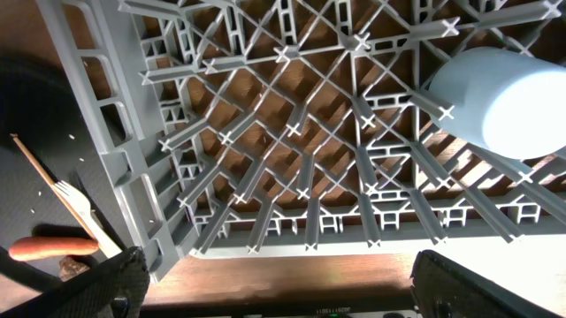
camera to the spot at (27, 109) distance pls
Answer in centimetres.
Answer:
35.0cm
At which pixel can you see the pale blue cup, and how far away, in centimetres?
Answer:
(500, 97), 17.3cm
